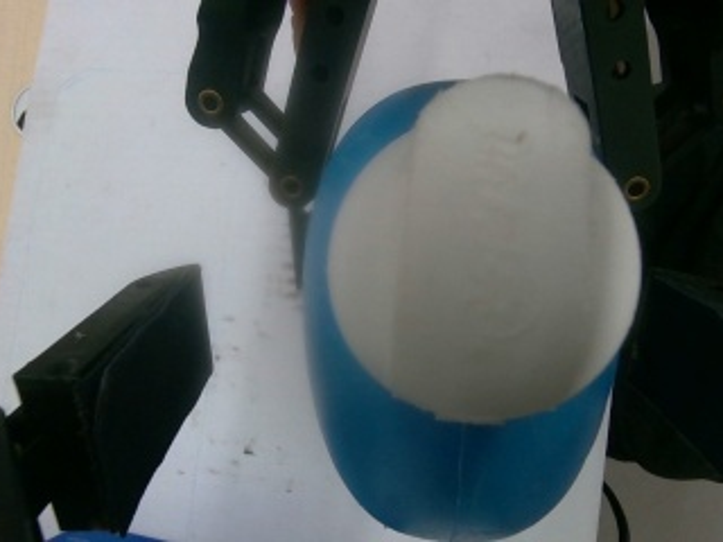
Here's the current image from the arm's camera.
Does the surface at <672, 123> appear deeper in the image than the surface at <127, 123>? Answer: No.
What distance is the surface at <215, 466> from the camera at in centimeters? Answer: 38.0
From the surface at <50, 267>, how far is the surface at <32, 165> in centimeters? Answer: 9.2
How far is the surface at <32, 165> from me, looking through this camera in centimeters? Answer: 42.9
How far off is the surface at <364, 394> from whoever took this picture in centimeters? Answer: 6.3
